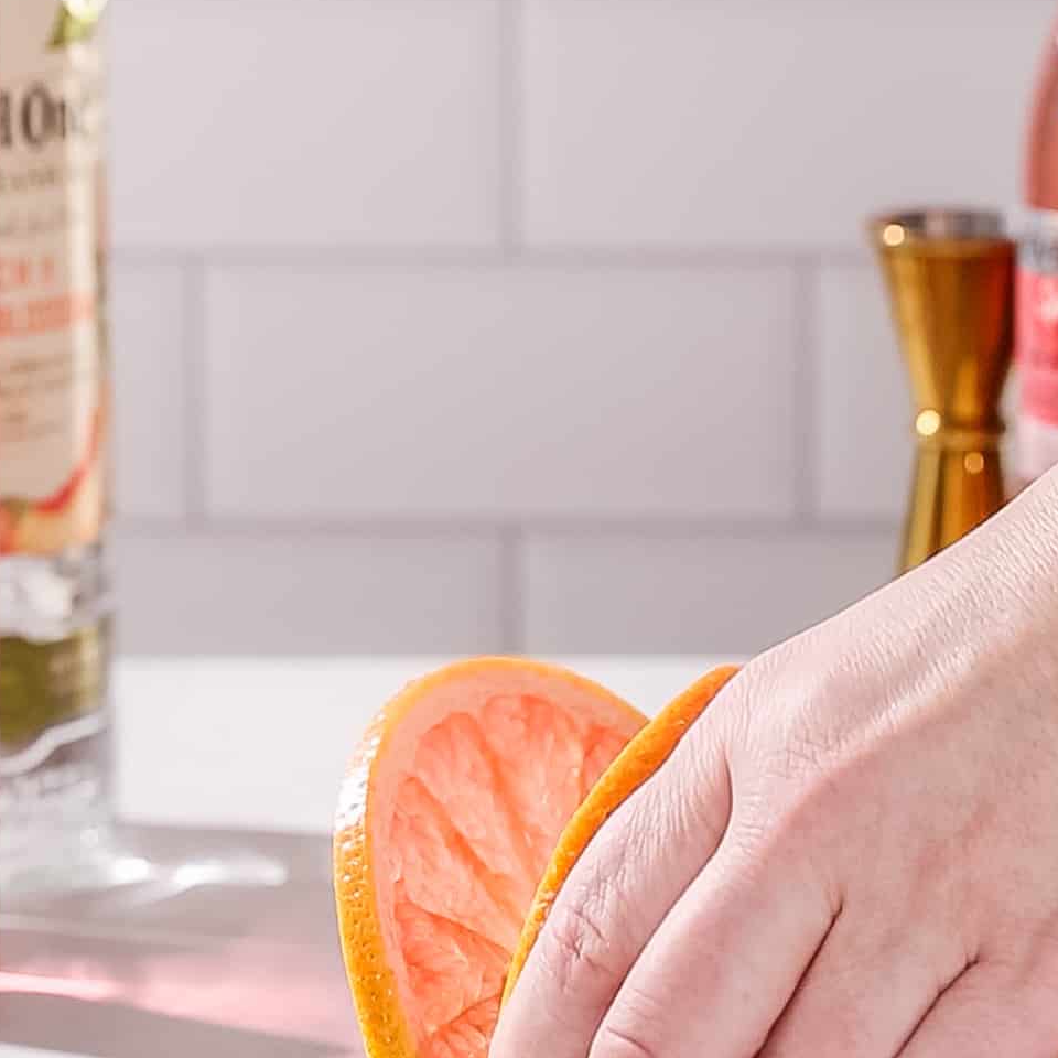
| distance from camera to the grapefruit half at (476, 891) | 915 mm |
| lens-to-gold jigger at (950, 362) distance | 1103 mm |
